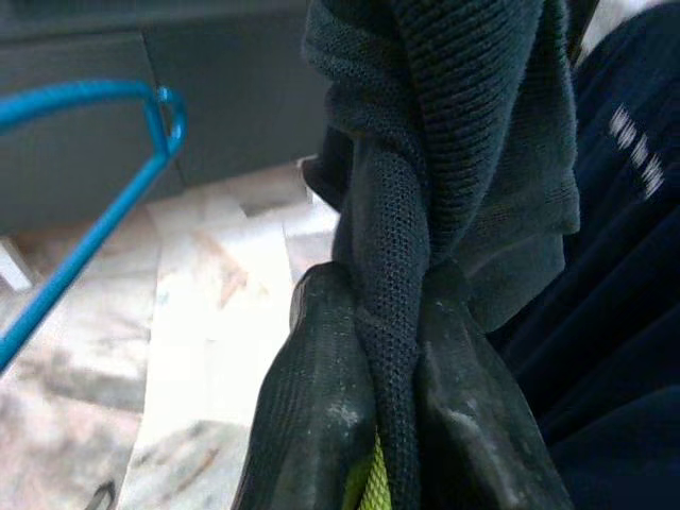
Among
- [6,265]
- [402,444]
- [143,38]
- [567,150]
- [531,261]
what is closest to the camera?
[402,444]

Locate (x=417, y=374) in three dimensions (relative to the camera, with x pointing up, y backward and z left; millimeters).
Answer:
(-18, -62, -10)

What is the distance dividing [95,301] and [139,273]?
109 mm

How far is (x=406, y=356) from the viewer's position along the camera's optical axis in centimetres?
6.2

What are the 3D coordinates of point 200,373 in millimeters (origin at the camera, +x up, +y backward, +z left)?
(-235, -838, 284)

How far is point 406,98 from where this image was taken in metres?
0.068

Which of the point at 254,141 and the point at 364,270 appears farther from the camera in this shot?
the point at 254,141

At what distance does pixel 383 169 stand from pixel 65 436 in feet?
2.983

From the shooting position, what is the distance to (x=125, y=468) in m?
0.720

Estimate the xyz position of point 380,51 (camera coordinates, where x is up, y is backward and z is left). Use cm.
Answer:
(3.2, -6.8, -0.6)

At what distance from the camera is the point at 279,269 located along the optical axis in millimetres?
1031

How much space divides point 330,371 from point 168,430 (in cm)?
82.9

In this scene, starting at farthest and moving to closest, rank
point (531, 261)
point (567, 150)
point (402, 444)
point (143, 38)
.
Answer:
point (143, 38) → point (531, 261) → point (567, 150) → point (402, 444)

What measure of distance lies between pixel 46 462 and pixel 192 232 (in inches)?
22.38

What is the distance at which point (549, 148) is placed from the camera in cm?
10.2

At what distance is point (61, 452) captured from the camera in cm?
73.3

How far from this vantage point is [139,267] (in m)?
1.010

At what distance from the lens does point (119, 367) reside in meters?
0.839

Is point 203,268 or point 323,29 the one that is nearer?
point 323,29

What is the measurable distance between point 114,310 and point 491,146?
101.5cm

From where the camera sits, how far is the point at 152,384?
2.688 feet

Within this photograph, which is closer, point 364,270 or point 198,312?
point 364,270

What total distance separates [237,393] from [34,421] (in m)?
0.359
